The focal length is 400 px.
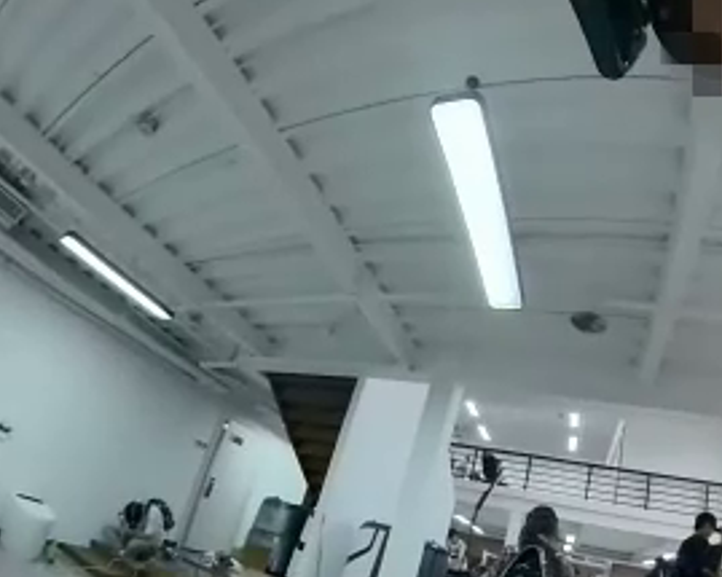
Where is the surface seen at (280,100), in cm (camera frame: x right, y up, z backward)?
(-40.9, 96.5, -214.8)

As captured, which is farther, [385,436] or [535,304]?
[385,436]

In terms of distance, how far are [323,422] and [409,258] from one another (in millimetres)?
2742

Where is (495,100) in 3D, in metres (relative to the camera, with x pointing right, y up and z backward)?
(0.549, 0.844, -1.770)

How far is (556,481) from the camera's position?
581.4cm

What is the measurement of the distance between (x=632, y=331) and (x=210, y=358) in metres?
4.602

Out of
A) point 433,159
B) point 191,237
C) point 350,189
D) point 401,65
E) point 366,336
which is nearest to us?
point 401,65

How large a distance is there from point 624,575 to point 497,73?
7804 mm

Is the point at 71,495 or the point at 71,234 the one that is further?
the point at 71,495

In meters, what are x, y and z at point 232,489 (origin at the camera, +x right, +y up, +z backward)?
(-1.940, -2.751, -5.242)

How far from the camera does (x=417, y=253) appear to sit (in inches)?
108.38

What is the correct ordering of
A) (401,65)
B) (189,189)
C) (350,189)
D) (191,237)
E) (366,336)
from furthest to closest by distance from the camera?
1. (366,336)
2. (191,237)
3. (189,189)
4. (350,189)
5. (401,65)

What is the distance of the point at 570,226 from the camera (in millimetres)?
2110

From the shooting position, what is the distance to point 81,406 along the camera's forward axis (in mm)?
4163

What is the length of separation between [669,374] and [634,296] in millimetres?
921

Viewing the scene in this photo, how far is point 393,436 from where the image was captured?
4.012 m

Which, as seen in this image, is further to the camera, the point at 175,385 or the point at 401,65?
the point at 175,385

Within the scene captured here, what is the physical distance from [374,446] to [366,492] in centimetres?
47.2

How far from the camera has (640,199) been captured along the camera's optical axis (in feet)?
5.912

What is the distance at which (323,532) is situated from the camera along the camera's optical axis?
3.159m

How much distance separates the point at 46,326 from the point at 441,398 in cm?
418.1

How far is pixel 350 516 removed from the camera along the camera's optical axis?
11.123 ft

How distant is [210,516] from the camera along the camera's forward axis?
4.906 meters
